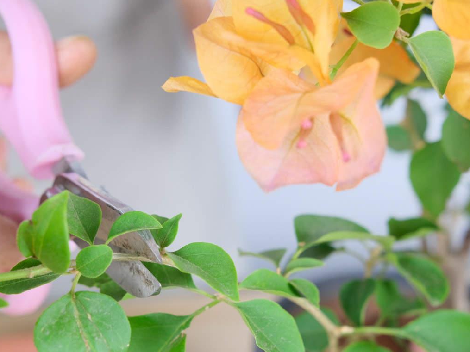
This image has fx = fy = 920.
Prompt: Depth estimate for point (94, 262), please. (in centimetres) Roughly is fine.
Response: 27

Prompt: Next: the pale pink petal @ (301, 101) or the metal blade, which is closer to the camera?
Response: pale pink petal

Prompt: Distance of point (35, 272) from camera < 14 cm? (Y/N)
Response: N

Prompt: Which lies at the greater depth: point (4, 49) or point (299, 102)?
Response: point (4, 49)

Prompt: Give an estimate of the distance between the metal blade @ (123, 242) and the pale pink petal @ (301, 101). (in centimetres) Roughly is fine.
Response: 8

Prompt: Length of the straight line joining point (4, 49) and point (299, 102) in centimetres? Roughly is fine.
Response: 20

